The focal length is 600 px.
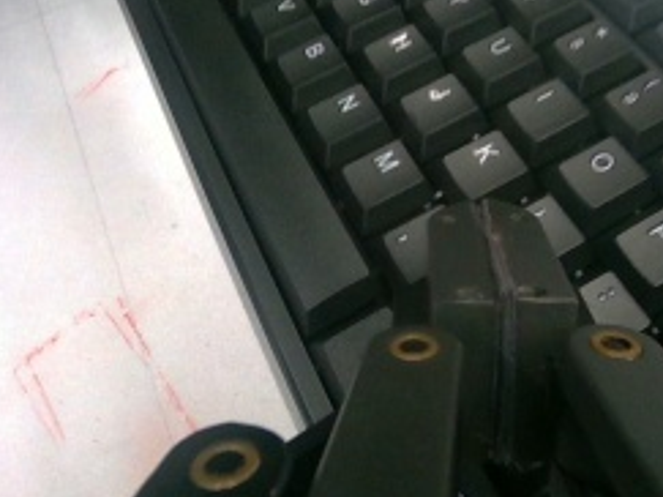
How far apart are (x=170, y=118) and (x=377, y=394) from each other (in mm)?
127

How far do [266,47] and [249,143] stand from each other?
0.028 metres

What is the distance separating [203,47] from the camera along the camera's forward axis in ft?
0.505

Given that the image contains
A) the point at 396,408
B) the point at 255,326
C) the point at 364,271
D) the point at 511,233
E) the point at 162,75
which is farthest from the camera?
the point at 162,75

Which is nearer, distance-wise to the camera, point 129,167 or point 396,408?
point 396,408

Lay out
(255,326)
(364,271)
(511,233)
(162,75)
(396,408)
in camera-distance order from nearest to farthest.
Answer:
(396,408) → (511,233) → (364,271) → (255,326) → (162,75)

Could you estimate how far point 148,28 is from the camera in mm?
167

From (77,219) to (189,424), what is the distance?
0.205 feet

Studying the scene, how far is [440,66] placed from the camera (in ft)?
0.438

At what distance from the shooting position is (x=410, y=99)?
12.9cm

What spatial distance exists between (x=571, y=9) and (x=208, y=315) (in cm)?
11.1

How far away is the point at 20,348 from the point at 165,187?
0.048m

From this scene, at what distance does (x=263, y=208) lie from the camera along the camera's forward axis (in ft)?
0.421

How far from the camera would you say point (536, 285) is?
0.072 m

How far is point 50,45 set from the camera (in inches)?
7.50

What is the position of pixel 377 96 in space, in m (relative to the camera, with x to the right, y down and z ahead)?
(0.011, -0.036, 0.138)

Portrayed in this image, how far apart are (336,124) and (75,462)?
0.088 meters

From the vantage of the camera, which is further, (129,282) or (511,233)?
(129,282)

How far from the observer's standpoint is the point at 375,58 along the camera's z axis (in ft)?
0.451

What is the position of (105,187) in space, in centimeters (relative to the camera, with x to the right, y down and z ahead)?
(-5.7, -1.6, 16.2)

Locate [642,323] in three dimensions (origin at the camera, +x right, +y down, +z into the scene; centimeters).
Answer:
(5.4, 1.3, 9.8)

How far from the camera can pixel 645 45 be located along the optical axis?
126 millimetres
